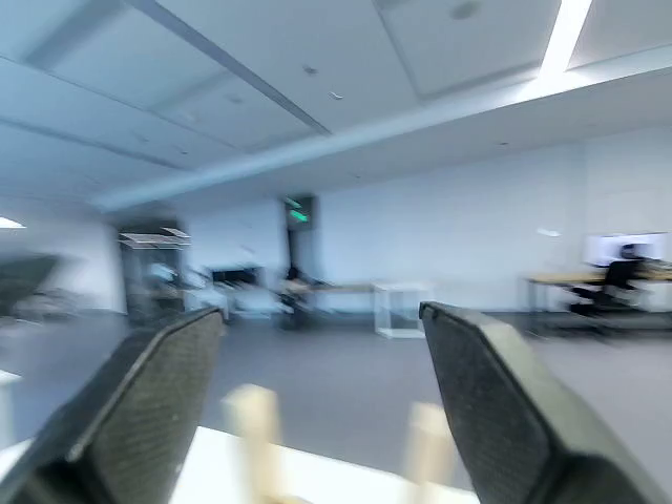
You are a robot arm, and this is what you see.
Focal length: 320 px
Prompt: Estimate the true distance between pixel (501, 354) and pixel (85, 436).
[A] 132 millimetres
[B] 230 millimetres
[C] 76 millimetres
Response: [C]

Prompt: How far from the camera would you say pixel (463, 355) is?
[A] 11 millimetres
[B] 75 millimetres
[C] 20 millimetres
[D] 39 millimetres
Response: [B]

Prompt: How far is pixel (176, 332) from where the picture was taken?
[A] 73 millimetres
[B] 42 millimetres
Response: [A]

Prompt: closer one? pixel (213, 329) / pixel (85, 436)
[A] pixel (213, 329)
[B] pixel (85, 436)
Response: [B]

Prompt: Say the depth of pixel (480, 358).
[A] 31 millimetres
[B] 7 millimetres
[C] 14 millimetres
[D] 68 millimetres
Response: [D]

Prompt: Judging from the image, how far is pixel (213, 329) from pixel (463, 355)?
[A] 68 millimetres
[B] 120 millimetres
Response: [A]

